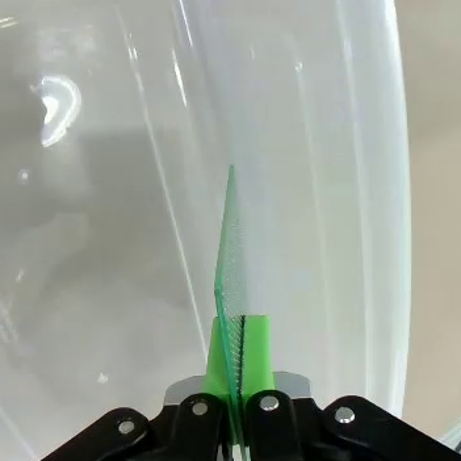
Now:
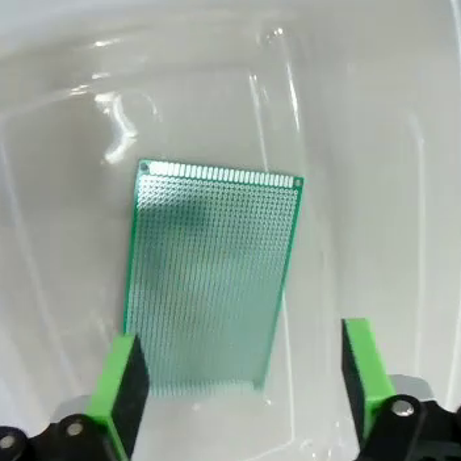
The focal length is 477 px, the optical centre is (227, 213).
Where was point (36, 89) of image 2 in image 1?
out of view
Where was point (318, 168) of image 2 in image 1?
[205, 109]
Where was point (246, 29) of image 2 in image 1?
out of view
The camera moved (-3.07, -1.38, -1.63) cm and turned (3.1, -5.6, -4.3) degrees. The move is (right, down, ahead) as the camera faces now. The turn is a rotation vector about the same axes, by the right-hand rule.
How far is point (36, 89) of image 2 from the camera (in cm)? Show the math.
In image 1: out of view, so can't triangulate
Depth by eye ≈ 17.9 cm
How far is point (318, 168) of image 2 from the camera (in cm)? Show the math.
In image 1: (205, 109)
Lens distortion: small
With the camera's turn undone = (205, 109) rotated by (-3.1, 5.6, 4.3) degrees = (258, 136)
Parallax in x = 258 - 318 = -60 px
Pixels from centre = 258 - 227 = 31 px
Depth = (focal length × move right - pixels from centre × move ahead) / parallax = (477 × (-3.07) - 31 × (-1.63)) / (-60) = (-1464.39 - (-50.53)) / (-60) = -1413.86 / (-60) = 23.6 cm
